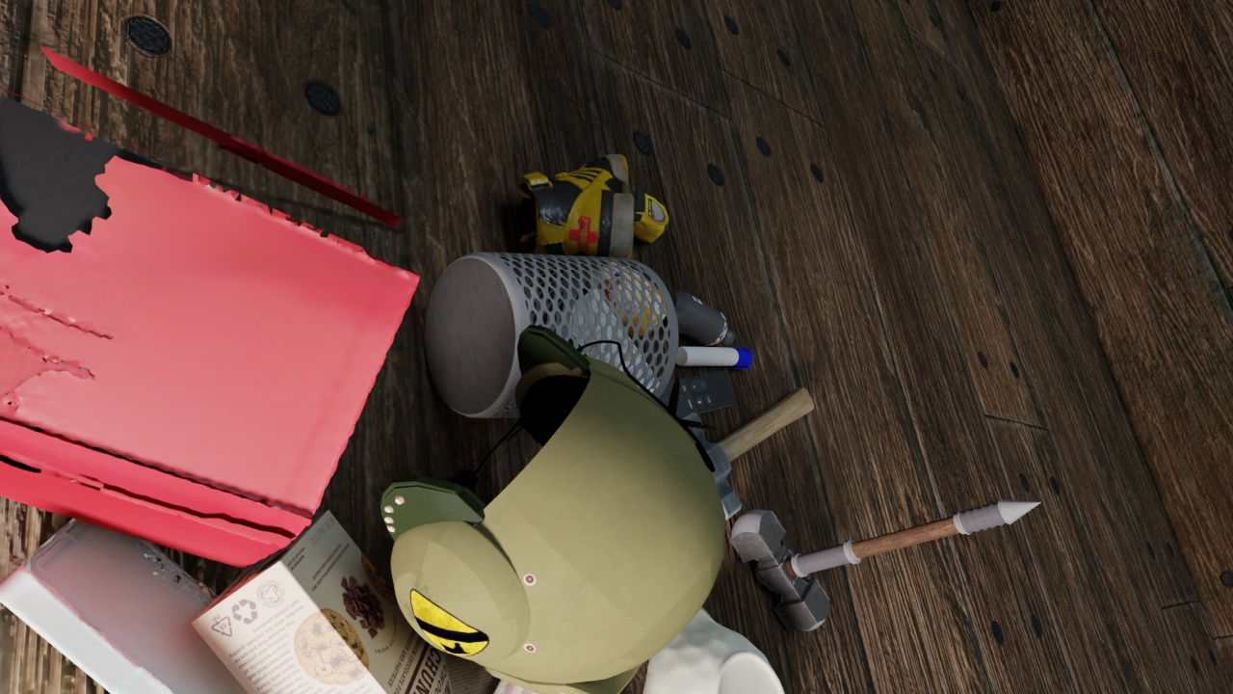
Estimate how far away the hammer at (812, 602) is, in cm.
91.5
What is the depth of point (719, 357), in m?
1.08
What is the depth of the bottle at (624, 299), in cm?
98.1
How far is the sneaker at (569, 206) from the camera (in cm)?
97.2
